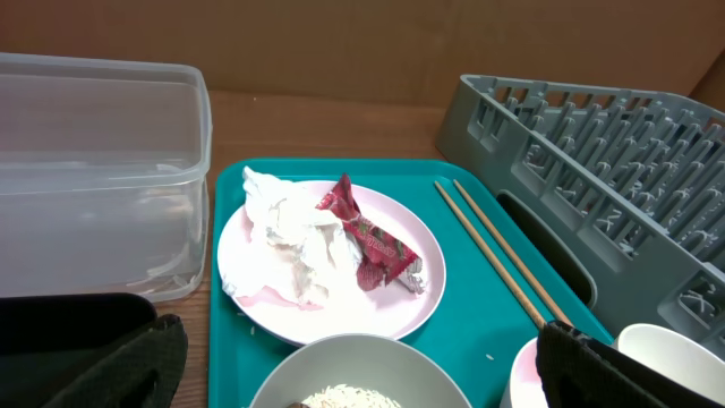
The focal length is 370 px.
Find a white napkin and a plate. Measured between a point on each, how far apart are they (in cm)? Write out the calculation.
White napkin: at (306, 256), depth ~ 28.2 cm
Plate: at (386, 313), depth ~ 28.1 cm
Gap in the image plane ~ 7.5 cm
Depth gap = 28.2 - 28.1 = 0.1 cm
Straight-line distance = sqrt(gap in the image plane**2 + depth gap**2) = sqrt(7.5**2 + 0.1**2) = 7.5 cm
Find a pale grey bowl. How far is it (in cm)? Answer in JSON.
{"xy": [368, 362], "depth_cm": 21.9}
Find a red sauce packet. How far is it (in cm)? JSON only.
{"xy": [389, 256], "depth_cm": 28.4}
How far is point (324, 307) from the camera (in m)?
0.28
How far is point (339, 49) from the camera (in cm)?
56.6
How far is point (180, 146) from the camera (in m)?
0.37
